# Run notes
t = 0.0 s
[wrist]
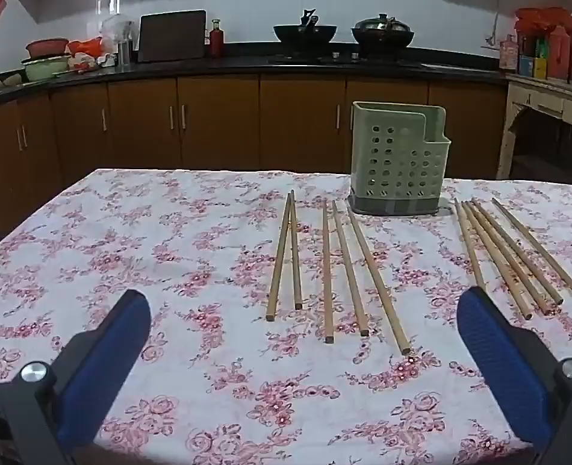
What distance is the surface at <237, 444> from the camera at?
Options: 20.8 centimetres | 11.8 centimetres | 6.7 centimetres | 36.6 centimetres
20.8 centimetres
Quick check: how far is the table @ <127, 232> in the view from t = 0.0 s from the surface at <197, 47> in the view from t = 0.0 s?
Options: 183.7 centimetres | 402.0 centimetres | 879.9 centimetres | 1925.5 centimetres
183.7 centimetres
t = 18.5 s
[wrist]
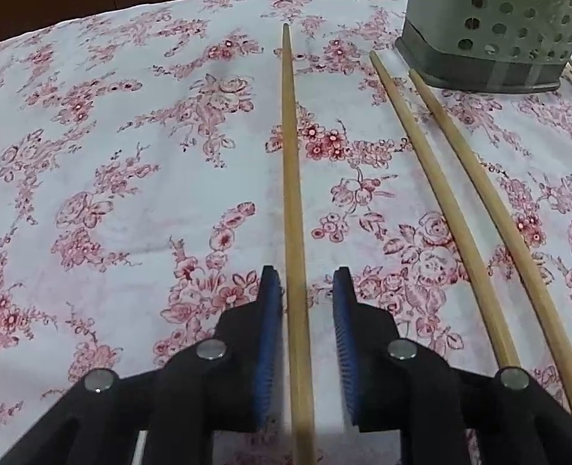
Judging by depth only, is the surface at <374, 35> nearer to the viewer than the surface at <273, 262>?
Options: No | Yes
No
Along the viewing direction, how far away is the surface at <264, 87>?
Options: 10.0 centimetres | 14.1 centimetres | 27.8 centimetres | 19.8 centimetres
19.8 centimetres
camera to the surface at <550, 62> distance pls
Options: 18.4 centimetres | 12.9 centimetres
18.4 centimetres
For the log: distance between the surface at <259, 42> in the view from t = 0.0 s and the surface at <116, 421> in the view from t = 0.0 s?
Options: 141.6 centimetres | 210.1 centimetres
210.1 centimetres
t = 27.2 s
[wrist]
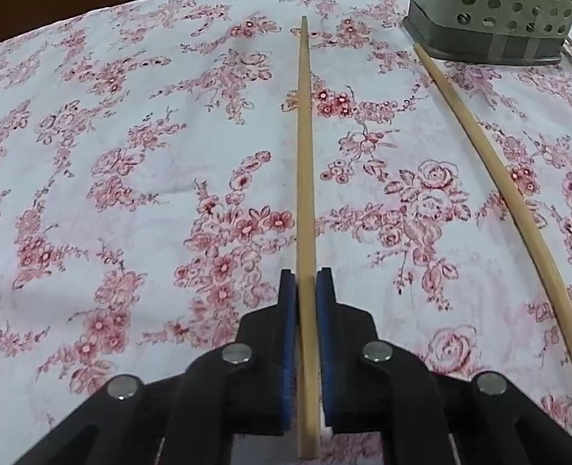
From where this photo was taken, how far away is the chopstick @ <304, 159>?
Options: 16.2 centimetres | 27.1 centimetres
16.2 centimetres
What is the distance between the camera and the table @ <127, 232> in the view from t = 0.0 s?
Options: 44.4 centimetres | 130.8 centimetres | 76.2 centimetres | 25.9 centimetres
44.4 centimetres
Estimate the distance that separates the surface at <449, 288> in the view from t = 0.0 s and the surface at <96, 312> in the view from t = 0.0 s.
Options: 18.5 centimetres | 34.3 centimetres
34.3 centimetres
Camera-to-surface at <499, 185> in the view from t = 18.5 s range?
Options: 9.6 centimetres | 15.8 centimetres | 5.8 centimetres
15.8 centimetres
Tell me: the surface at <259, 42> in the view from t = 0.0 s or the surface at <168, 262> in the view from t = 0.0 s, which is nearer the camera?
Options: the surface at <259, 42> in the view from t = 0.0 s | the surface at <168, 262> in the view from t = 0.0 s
the surface at <168, 262> in the view from t = 0.0 s
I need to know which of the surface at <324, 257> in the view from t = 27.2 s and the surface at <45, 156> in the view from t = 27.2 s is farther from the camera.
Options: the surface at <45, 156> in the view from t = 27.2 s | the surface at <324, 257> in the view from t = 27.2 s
the surface at <45, 156> in the view from t = 27.2 s
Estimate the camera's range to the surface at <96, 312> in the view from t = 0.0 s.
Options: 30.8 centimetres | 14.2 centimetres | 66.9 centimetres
30.8 centimetres
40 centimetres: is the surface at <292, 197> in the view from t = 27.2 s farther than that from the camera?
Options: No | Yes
No
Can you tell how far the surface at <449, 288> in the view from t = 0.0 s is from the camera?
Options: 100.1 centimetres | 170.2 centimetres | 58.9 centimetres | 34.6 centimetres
34.6 centimetres
